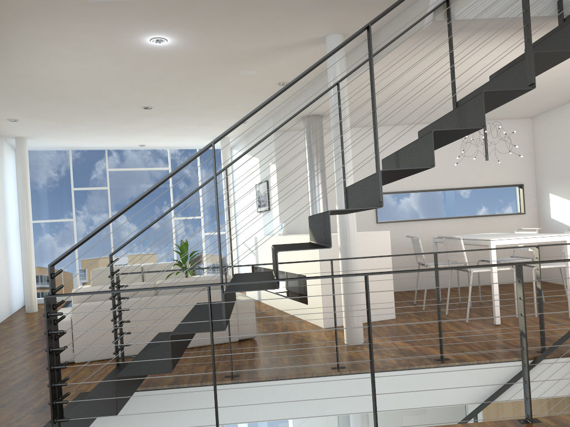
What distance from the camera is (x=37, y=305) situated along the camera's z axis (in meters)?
6.81

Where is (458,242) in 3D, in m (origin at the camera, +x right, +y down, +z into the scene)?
(1.55, 0.15, 4.40)

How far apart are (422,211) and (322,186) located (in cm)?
176

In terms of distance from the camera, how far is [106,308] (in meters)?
3.82

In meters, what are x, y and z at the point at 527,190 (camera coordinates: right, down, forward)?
(3.26, -0.48, 6.63)

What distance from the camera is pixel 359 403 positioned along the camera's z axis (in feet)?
10.2

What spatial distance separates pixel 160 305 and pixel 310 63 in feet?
8.18

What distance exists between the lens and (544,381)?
10.4 feet

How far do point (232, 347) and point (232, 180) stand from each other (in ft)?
16.8

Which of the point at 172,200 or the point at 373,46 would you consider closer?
the point at 373,46

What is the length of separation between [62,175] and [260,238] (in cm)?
378

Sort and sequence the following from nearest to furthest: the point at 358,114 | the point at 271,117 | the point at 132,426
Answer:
the point at 132,426 < the point at 358,114 < the point at 271,117

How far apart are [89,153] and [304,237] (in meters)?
4.83

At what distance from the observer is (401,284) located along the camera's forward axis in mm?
6532

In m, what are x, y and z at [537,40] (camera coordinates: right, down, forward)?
(1.56, -1.15, 3.04)

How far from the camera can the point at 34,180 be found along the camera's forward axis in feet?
25.4

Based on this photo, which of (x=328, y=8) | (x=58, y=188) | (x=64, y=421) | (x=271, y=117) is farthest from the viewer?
(x=58, y=188)

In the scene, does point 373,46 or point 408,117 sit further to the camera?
point 408,117

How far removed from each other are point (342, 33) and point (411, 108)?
6.68 feet

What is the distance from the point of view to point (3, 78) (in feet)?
14.3

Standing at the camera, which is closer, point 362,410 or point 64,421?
point 64,421

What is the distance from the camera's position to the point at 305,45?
158 inches

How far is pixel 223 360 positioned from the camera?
3.59 m
